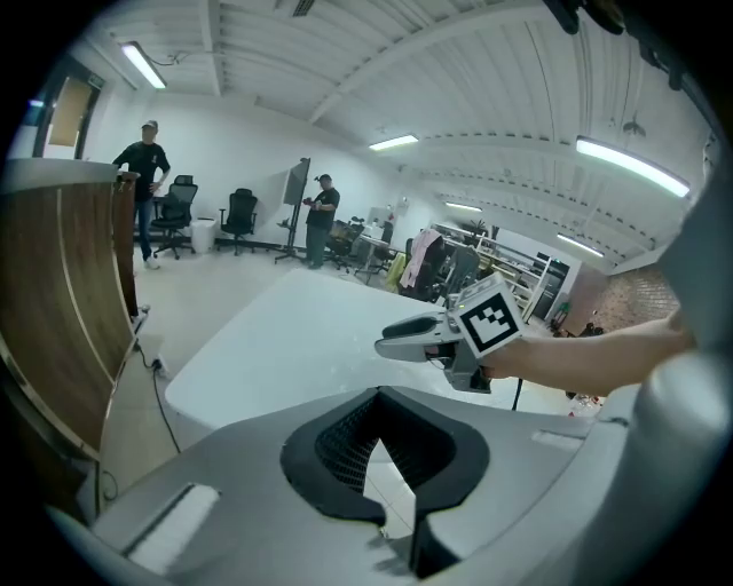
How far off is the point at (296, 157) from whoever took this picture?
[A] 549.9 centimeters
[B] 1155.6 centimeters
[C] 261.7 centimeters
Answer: C
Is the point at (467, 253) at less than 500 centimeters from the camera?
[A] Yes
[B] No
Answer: A
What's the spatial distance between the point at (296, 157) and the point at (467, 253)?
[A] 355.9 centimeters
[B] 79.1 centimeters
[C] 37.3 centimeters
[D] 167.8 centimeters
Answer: A
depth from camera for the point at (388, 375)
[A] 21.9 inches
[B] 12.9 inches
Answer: B
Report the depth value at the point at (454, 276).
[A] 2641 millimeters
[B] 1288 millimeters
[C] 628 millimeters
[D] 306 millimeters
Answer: A
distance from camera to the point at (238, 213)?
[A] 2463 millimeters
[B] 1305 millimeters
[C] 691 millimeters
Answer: A
